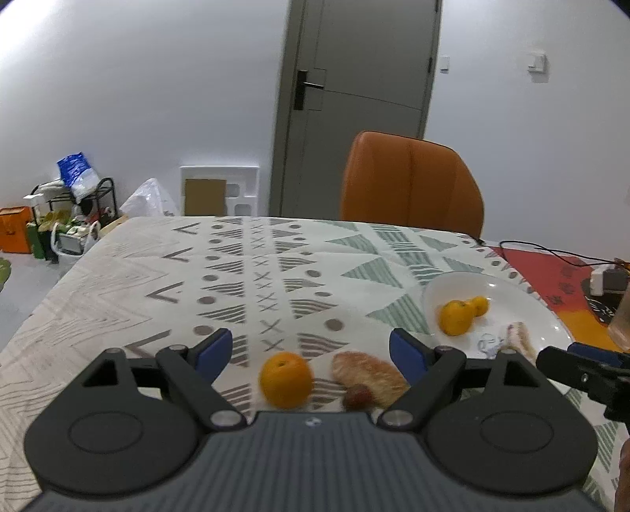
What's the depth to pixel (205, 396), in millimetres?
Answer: 67
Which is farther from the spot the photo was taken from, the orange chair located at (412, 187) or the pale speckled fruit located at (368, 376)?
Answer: orange chair
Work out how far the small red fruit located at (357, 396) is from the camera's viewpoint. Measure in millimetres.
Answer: 197
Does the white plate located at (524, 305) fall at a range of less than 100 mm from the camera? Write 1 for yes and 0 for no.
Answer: 0
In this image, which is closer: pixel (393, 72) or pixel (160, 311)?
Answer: pixel (160, 311)
